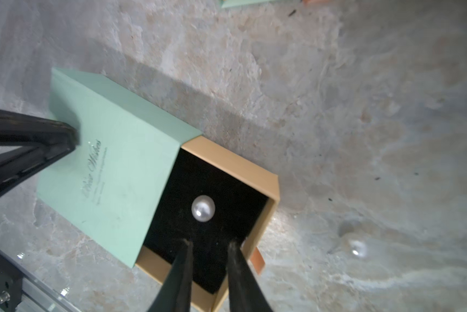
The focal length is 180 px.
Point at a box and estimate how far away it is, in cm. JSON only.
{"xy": [124, 187], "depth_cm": 11.2}
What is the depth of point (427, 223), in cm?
10.0
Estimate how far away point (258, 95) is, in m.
0.112
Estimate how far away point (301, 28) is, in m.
0.100
